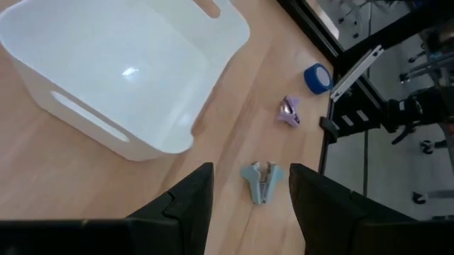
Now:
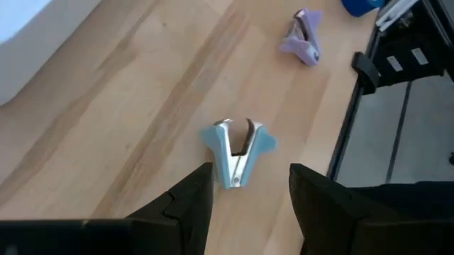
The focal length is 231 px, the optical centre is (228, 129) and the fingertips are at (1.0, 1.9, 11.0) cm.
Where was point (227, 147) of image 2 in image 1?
[258, 178]
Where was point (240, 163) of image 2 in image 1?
[265, 188]
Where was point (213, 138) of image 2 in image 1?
[251, 173]
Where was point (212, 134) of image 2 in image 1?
[250, 170]
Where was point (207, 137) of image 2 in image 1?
[245, 172]
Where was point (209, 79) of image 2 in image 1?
[241, 139]
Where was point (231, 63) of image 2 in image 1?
[251, 129]
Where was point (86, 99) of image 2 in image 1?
[182, 156]
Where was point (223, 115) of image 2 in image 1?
[251, 160]
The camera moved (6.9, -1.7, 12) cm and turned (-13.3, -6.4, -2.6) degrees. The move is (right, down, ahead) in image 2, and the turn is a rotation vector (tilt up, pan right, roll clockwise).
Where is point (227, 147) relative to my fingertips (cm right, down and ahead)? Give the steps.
Match in image 1: (258, 178)
Lens distortion: small
With the camera's turn undone = (258, 178) rotated by (13.3, 6.4, 2.6) degrees = (283, 126)
Parallax in x = 283 - 227 = 56 px
Pixels from centre = 283 - 228 = 55 px
Depth = (focal length * move right - pixels from centre * move ahead) / parallax = (231 * 6.9 - 55 * 12) / 56 = (1593.9 - 660) / 56 = 933.9 / 56 = 16.7 cm
Right of the camera = (x - centre x) * depth / focal length = (227 - 228) * 16.7 / 231 = -0.1 cm
Down from the camera = (y - centre y) * depth / focal length = (147 - 129) * 16.7 / 231 = 1.3 cm
Offset = (right, down, depth) - fingertips = (-0.1, 1.3, 16.7) - (1.0, 1.9, 11.0) = (-1.1, -0.6, 5.7) cm
Between the fingers? no
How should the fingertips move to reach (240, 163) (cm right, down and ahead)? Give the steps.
Match in image 1: (265, 188)
Lens distortion: small
With the camera's turn undone = (265, 188) rotated by (13.3, 6.4, 2.6) degrees = (289, 136)
Parallax in x = 289 - 240 = 49 px
Pixels from centre = 289 - 228 = 61 px
Depth = (focal length * move right - pixels from centre * move ahead) / parallax = (231 * 6.9 - 61 * 12) / 49 = (1593.9 - 732) / 49 = 861.9 / 49 = 17.6 cm
Right of the camera = (x - centre x) * depth / focal length = (240 - 228) * 17.6 / 231 = 0.9 cm
Down from the camera = (y - centre y) * depth / focal length = (163 - 129) * 17.6 / 231 = 2.6 cm
Offset = (right, down, depth) - fingertips = (0.9, 2.6, 17.6) - (1.0, 1.9, 11.0) = (-0.1, 0.7, 6.6) cm
Between the fingers? no
